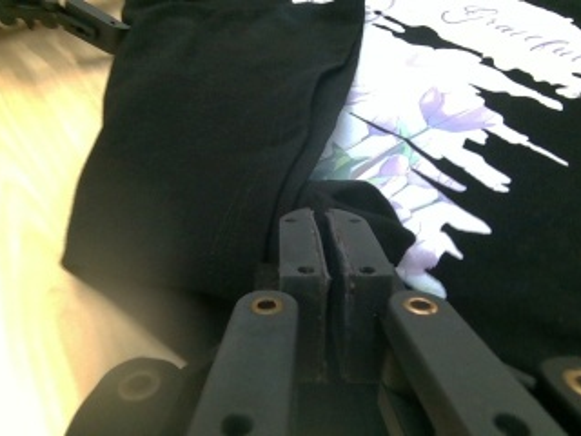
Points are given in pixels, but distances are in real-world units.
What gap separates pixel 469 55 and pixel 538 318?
0.494 ft

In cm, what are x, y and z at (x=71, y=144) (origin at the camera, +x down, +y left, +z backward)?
(-4.0, 12.0, -21.3)

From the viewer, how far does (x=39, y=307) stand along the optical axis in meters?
0.154

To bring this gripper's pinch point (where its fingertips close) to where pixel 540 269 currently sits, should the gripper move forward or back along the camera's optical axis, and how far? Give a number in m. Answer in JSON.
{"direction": "forward", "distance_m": 0.024}

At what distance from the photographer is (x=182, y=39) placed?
9.66 inches

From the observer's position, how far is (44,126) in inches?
8.88

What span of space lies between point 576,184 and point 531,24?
0.120 m

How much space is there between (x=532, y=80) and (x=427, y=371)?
195 millimetres

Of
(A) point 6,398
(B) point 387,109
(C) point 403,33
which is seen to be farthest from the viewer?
(C) point 403,33

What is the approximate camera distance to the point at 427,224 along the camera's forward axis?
0.505 feet

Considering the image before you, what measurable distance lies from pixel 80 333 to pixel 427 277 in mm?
129

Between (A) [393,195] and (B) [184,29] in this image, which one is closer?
(A) [393,195]

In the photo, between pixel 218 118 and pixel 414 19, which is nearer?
pixel 218 118

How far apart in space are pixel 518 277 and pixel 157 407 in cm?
12.8

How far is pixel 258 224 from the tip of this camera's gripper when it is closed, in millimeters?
20

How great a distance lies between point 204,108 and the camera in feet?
0.671

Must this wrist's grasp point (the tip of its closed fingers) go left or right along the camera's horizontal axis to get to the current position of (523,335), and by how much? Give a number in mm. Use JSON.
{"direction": "right", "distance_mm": 66}

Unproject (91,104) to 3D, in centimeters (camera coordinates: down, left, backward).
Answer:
(-6.8, 11.9, -23.3)

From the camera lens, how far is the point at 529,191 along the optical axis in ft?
0.517

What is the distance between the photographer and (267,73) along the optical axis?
0.221 m

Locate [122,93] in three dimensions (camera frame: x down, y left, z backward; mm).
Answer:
(-68, 91, -212)

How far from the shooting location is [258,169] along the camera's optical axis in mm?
149

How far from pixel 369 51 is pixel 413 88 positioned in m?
0.042

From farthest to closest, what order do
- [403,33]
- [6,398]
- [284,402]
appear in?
[403,33], [6,398], [284,402]

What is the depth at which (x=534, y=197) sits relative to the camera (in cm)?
15.6

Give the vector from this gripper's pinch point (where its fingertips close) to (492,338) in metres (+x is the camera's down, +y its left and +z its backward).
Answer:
(0.032, -0.056, -0.012)

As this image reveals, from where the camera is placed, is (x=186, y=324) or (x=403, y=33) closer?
(x=186, y=324)
